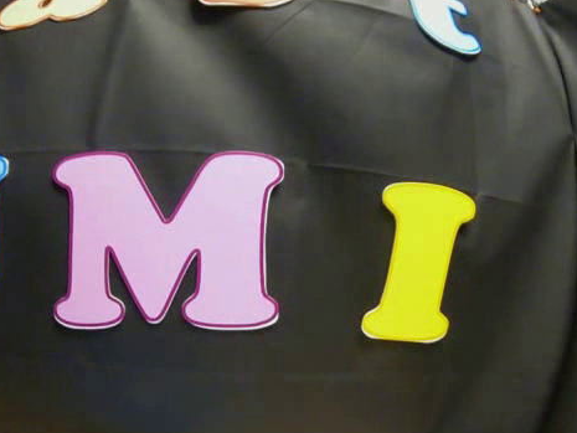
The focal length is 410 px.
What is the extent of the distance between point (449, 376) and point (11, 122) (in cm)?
96.7

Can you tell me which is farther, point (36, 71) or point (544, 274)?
point (544, 274)

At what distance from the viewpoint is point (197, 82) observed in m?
0.635

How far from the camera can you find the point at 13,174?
0.555 m

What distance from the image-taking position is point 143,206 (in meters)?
0.584

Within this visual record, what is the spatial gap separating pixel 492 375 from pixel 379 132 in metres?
0.562

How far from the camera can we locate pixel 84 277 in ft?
1.822

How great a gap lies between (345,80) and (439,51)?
250 mm

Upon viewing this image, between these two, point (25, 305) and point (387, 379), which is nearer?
point (25, 305)

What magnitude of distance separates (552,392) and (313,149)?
734 millimetres

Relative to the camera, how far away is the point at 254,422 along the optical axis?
61.3cm

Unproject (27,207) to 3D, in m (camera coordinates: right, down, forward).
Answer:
(-0.416, -0.041, 0.552)

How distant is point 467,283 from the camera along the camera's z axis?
67.7 centimetres

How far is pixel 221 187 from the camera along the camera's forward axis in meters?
0.610

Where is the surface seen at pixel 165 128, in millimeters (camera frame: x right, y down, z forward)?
(-190, -169, 611)

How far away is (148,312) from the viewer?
57.3 centimetres

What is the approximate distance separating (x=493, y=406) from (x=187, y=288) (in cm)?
65.5

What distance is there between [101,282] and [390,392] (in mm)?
554

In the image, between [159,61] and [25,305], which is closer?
[25,305]

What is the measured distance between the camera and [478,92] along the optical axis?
73.1cm

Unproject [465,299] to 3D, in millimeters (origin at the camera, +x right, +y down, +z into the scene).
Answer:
(333, 156, 675)
